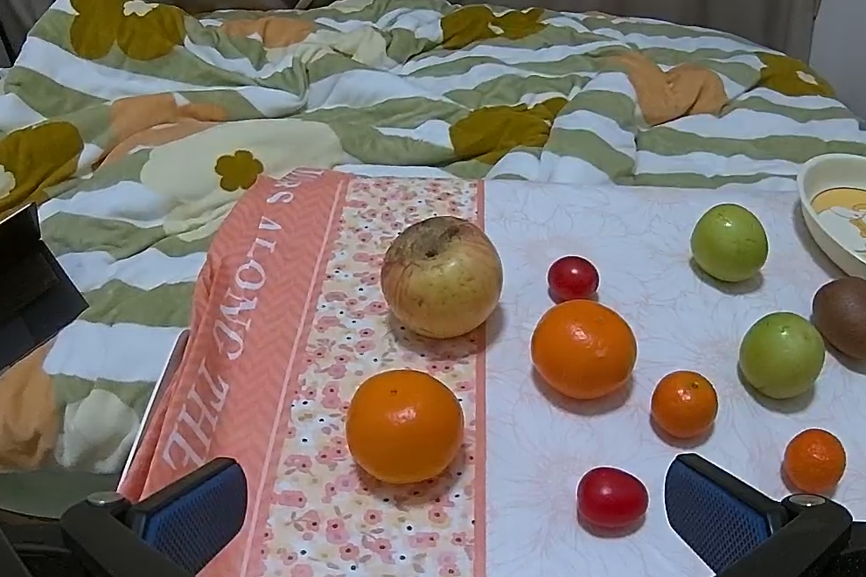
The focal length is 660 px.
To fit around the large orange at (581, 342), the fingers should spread 58 millimeters.
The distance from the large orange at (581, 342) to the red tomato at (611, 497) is 87 millimeters.
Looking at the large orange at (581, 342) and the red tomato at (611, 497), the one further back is the large orange.
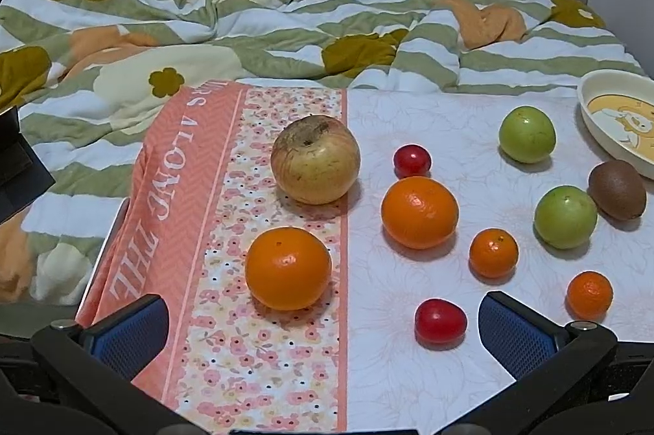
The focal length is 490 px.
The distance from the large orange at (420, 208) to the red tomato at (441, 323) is 88 millimeters.
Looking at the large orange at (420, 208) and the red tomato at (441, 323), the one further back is the large orange.
